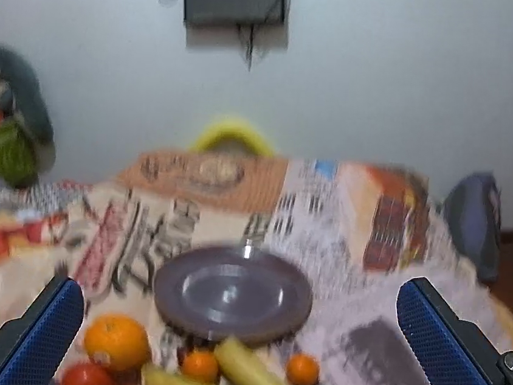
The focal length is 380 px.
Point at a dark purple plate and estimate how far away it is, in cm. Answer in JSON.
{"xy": [217, 292], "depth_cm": 45.5}
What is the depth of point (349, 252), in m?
0.53
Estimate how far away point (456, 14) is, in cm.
126.3
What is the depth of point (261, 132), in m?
1.56
